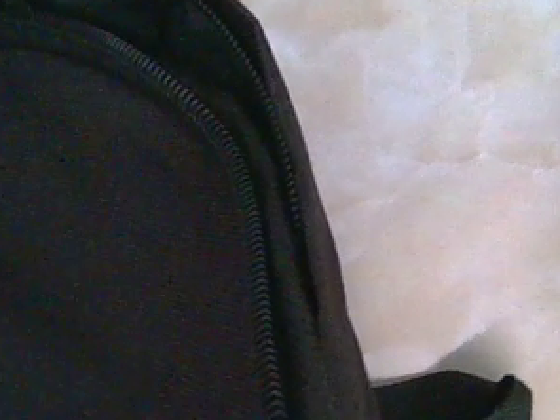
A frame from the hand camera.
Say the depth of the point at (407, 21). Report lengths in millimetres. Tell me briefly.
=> Close to 233 mm.
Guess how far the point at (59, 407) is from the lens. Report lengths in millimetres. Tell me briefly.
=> 210 mm or so.
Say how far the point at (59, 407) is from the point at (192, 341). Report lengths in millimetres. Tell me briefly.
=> About 44 mm, straight-line.
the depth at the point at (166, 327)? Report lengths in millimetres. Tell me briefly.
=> Its depth is about 209 mm.
